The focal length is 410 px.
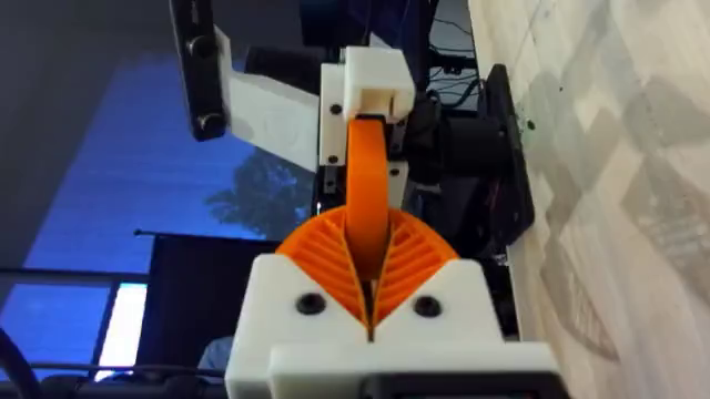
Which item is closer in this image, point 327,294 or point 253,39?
point 327,294

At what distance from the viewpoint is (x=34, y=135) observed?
258.7 cm

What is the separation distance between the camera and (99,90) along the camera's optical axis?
8.980ft

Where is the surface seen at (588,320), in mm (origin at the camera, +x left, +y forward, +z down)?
(-159, 283, 89)

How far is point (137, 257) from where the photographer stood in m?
2.382

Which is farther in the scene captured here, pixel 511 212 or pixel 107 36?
pixel 107 36

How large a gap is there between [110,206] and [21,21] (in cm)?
162.2

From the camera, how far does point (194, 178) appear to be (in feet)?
8.490

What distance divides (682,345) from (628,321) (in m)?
0.039

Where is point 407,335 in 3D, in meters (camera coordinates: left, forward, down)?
(-0.015, 0.124, 0.043)

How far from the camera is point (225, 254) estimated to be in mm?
1666

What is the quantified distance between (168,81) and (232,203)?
40.44 inches

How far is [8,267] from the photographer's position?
90.92 inches

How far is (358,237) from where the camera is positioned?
173mm

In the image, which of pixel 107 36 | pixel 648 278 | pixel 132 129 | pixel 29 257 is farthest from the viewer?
pixel 107 36

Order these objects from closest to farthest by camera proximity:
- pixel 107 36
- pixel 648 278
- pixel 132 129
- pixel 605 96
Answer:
pixel 648 278 → pixel 605 96 → pixel 132 129 → pixel 107 36

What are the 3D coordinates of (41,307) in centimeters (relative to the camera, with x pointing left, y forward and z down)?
(177.3, 225.4, 63.6)

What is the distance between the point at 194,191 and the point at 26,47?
1.634 metres

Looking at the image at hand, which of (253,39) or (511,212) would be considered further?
(253,39)

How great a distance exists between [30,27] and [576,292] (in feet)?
12.436

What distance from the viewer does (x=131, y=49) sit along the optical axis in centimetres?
288.0

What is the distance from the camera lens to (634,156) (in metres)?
0.249

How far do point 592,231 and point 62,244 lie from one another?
9.323 ft
